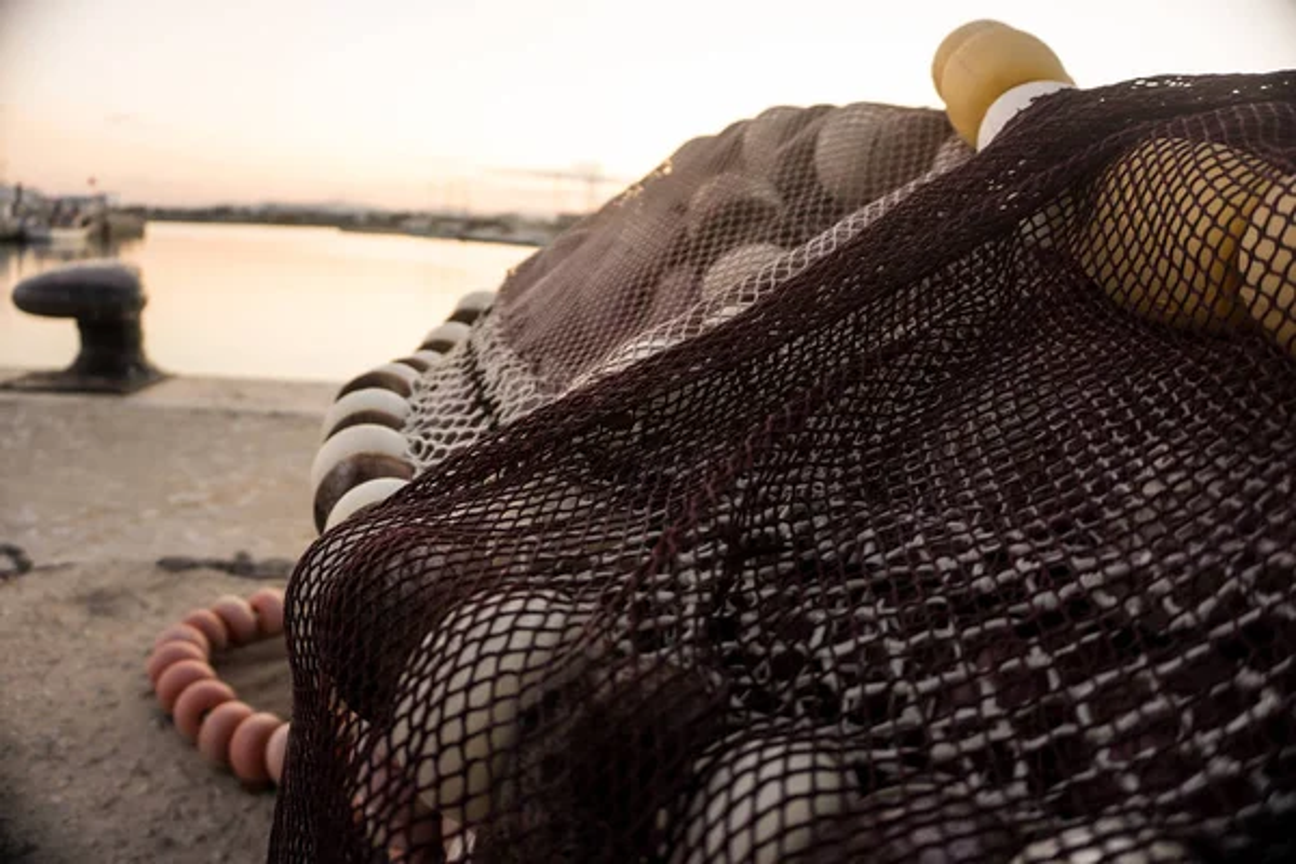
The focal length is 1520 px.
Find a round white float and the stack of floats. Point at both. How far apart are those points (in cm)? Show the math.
Round white float: at (355, 446), depth ≈ 205.0 cm
Stack of floats: at (379, 424), depth ≈ 215.8 cm
Offset in the image plane ≈ 3.2 cm
Depth offset = 215.8 − 205.0 = 10.8 cm
Distance = √(offset in the image plane² + depth offset²) = √(3.2² + 10.8²) = 11.3 cm
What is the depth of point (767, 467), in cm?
141.7
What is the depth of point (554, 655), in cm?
131.7
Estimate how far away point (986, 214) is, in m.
1.56
